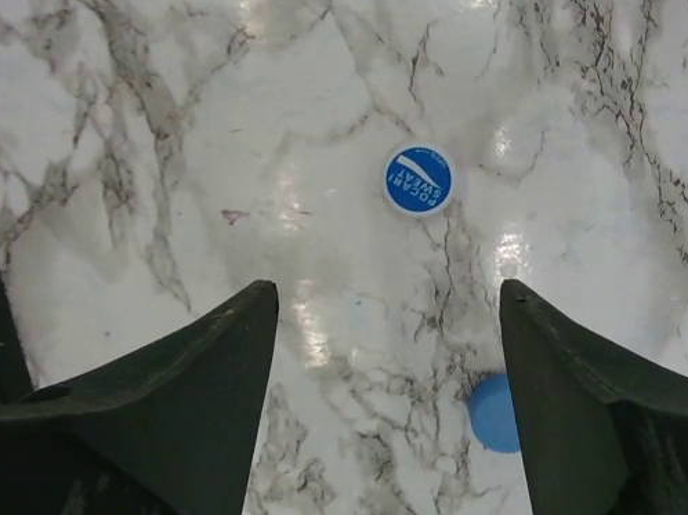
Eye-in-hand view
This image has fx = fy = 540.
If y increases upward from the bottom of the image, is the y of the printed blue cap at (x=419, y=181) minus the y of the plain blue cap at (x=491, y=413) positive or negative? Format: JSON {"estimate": "positive"}
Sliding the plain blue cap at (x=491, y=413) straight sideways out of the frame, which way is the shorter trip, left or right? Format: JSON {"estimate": "right"}
